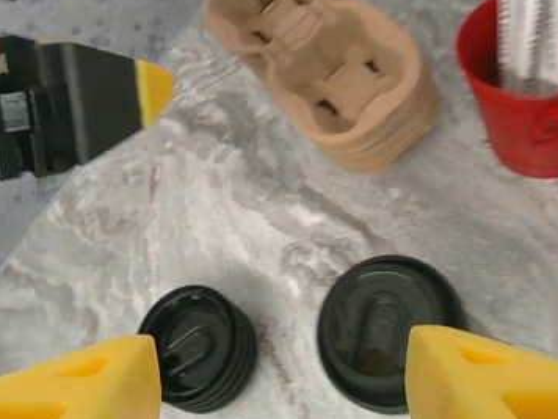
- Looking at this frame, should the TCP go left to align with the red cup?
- no
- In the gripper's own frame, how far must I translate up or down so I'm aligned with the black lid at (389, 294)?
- down: 16.6 cm
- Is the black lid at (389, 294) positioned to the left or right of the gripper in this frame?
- right
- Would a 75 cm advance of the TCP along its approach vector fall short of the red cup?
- no
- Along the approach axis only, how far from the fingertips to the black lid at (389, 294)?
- 20.8 cm
